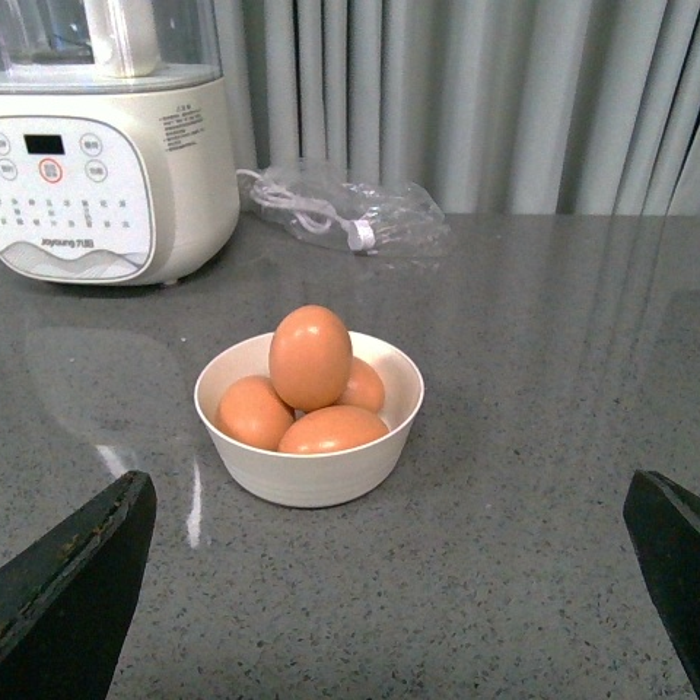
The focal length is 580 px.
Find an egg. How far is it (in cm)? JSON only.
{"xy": [309, 349], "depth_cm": 27.8}
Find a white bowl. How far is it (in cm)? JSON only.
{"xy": [336, 477], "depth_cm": 27.1}
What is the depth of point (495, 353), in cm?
42.2
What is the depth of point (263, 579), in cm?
25.5
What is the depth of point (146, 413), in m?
0.361
